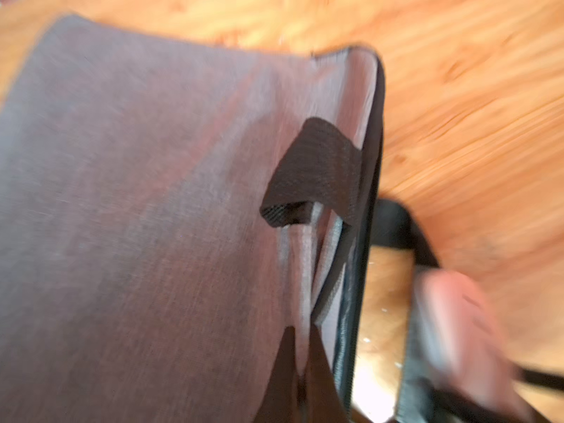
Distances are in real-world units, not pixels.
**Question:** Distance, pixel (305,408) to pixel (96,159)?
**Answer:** That's roughly 18.7 centimetres.

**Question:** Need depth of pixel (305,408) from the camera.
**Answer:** 6.5 centimetres, roughly.

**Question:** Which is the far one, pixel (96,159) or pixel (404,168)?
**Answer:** Pixel (404,168), I'd say.

